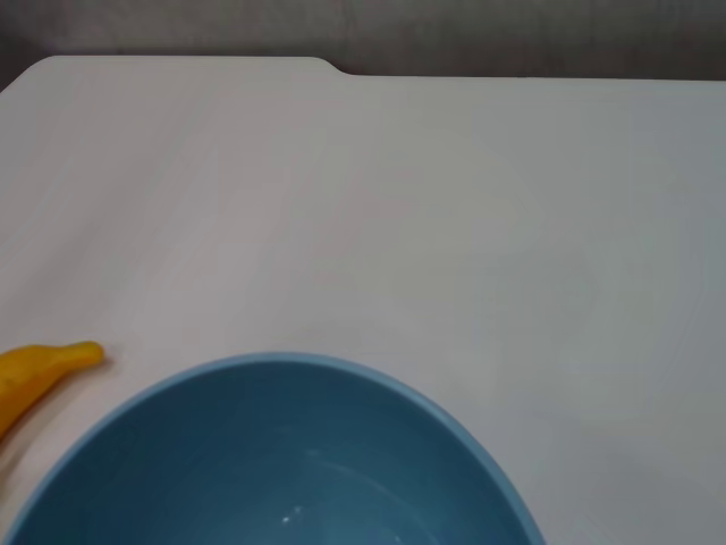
### what is distance of the banana seen at x=40, y=368 to the camera
A. 0.384 m B. 0.266 m C. 0.128 m D. 0.184 m
A. 0.384 m

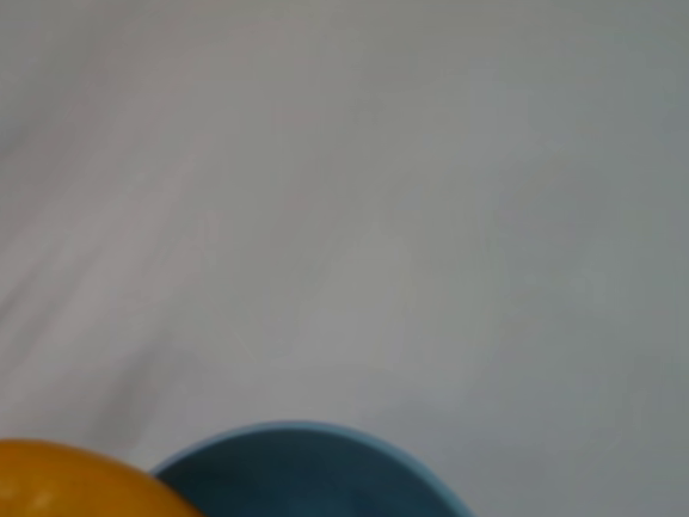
### what is distance of the point at x=663, y=386 to the camera
A. 0.108 m B. 0.067 m C. 0.175 m D. 0.284 m
D. 0.284 m

